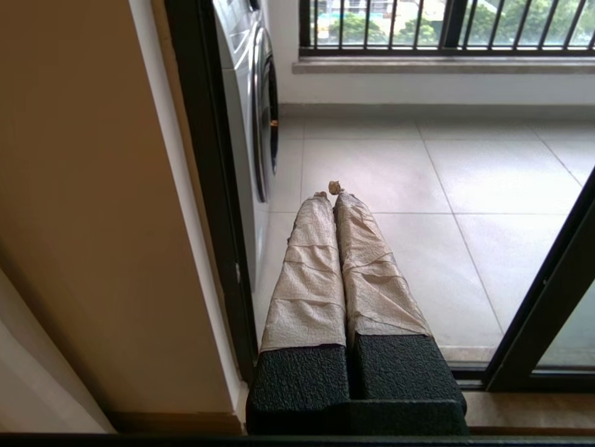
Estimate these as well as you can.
For this image, is the camera closer to point (136, 308) or not, when compared with point (155, 414)?
A. No B. Yes
=> B
For this image, is the camera closer to point (14, 154) or not, when compared with point (440, 189)?
A. No B. Yes
=> B
For this image, is the camera closer to point (463, 220) or not, when compared with point (232, 419)?
A. Yes B. No
=> B
what depth is point (161, 410) at
A. 35.8 in B. 71.5 in
=> A
Give me the direct distance from point (136, 308) to point (155, 414).
A. 131.2 in B. 14.6 in C. 63.1 in D. 30.3 in
=> B
